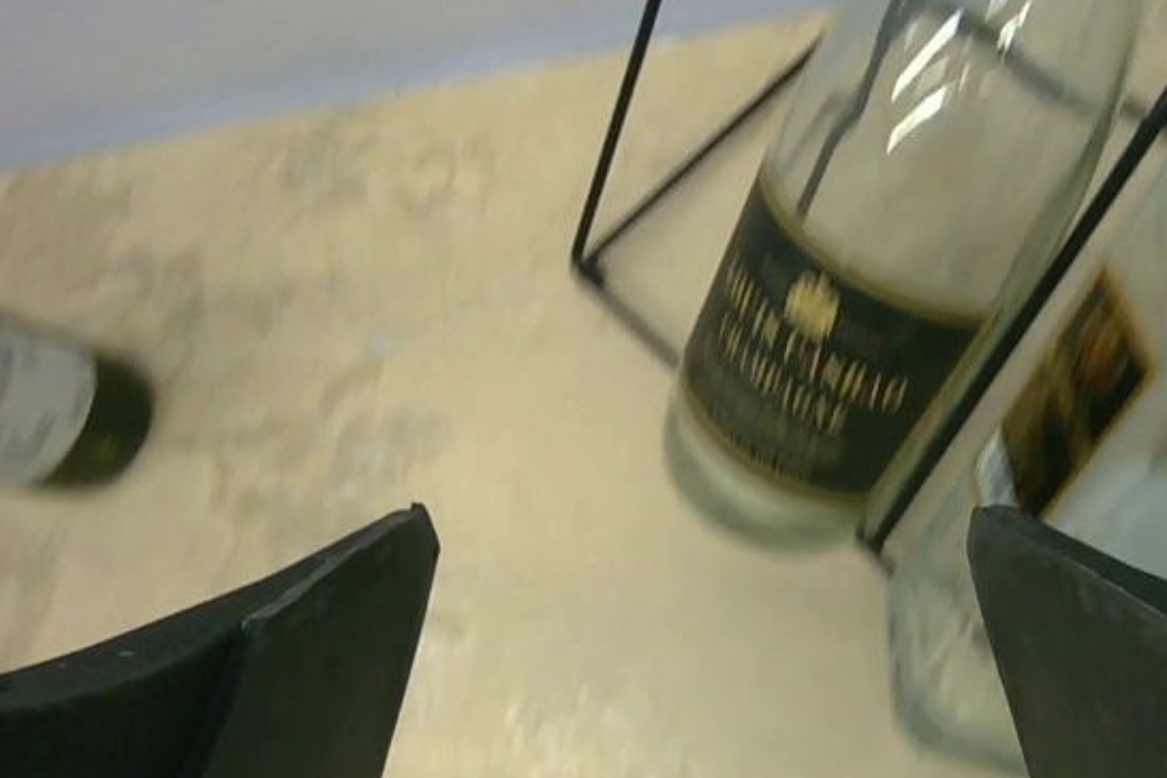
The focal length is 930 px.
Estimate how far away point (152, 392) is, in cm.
45.8
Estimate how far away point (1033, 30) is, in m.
0.215
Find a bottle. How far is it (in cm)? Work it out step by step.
Pixel: (928, 167)
Opposite edges: (804, 74), (1079, 196)
Size in pixels = sqrt((1079 - 804)^2 + (196 - 74)^2) = 301 px
Real size ≈ 7.8 cm
Depth = focal length * real size / size in pixels = 930 * 7.8 / 301 = 24.1 cm
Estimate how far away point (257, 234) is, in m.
0.476
